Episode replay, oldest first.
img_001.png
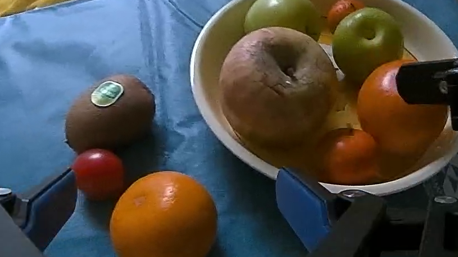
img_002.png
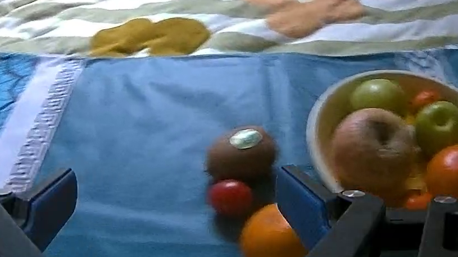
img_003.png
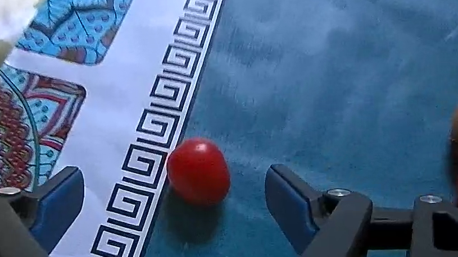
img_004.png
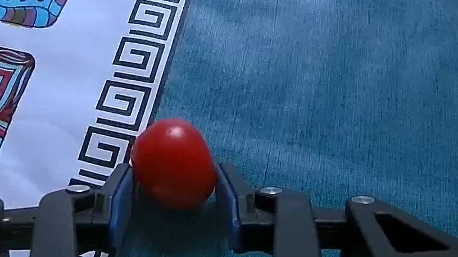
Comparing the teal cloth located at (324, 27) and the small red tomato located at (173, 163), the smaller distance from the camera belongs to the small red tomato.
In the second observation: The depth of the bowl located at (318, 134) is 35.5 centimetres.
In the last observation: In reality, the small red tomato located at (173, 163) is 3.5 centimetres wide.
